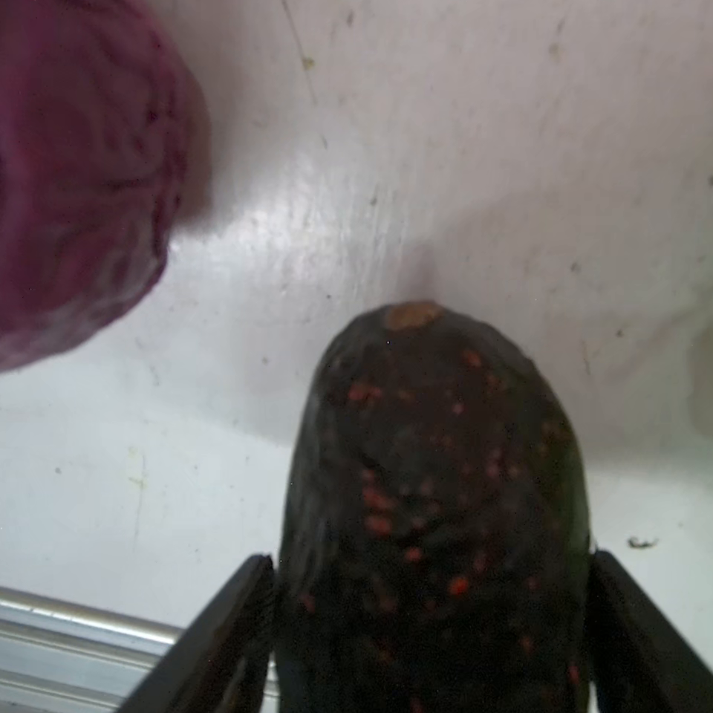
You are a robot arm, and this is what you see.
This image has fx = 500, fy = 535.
**left/right + up/down from the tool axis to the dark wrinkled avocado
I need it in centimeters. Say it as you would aloud.**
Right: zero centimetres; up: three centimetres

**Find the distance between the dark wrinkled avocado and the camera. I need it in centimeters. Say it as you would aloud.**
Six centimetres

